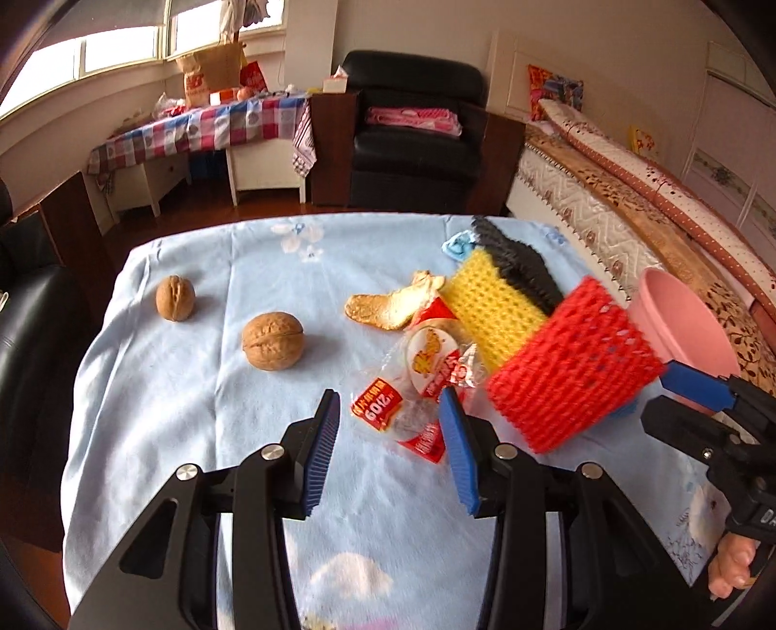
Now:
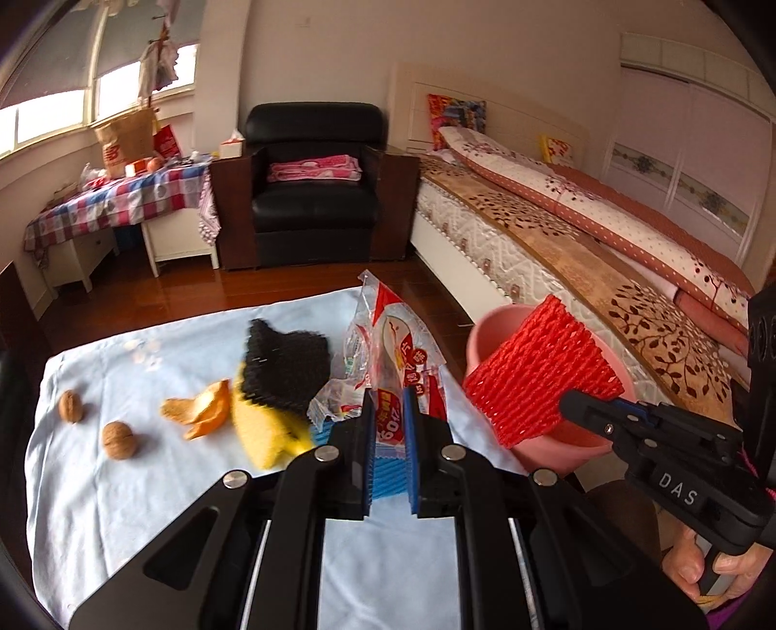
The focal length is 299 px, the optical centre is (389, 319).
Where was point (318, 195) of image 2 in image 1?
[422, 143]
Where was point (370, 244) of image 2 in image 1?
[467, 200]
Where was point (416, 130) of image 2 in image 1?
[514, 97]
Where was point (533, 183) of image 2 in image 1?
[634, 170]
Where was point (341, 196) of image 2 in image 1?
[443, 147]
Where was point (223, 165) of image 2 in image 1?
[325, 99]
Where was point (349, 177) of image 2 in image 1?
[451, 131]
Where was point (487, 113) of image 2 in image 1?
[584, 93]
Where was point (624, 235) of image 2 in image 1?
[715, 238]
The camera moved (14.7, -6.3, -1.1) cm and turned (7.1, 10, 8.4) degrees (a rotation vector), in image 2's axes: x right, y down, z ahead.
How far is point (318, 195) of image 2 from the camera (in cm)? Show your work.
Same point in image 1: (422, 143)
Lens distortion: too large to triangulate
Depth ≈ 120.0 cm
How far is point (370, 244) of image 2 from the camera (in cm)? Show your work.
Same point in image 1: (467, 200)
Lens distortion: too large to triangulate
Depth ≈ 139.0 cm
